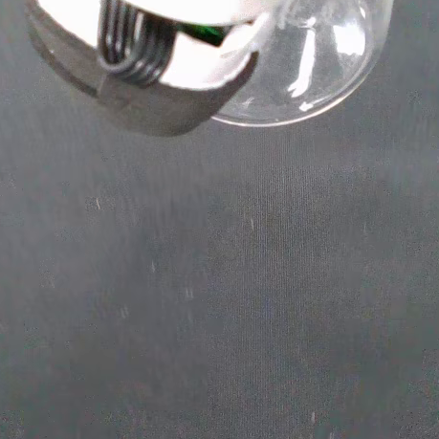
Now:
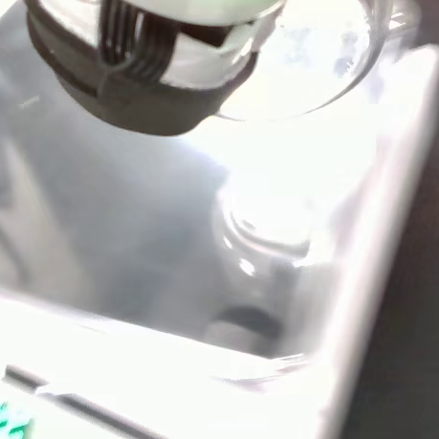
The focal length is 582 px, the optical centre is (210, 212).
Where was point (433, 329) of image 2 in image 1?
out of view
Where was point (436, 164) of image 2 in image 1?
out of view
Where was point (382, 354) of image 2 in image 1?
out of view
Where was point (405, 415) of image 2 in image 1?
out of view
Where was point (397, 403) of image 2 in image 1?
out of view
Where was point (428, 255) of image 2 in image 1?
out of view
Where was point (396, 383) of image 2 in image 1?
out of view
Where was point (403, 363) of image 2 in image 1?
out of view
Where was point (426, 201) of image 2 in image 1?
out of view
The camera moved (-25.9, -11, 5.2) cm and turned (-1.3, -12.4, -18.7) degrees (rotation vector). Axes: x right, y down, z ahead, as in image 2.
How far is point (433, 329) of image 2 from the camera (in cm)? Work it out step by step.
In image 1: out of view, so can't triangulate
Depth ≈ 22.2 cm
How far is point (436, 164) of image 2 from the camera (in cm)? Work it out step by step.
In image 1: out of view, so can't triangulate
Depth ≈ 26.2 cm
